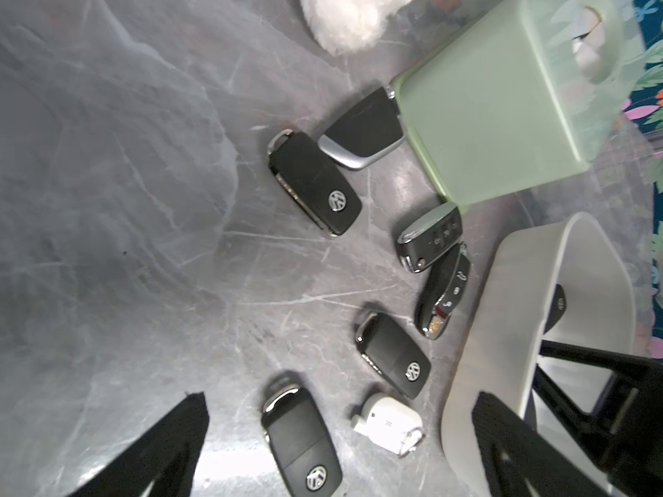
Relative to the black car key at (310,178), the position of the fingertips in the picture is lower.
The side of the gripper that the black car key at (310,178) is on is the left.
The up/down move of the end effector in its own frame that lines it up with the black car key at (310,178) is 4.8 cm up.
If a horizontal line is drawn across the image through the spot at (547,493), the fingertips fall above it.
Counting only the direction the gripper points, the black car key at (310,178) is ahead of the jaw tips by 10.9 cm.
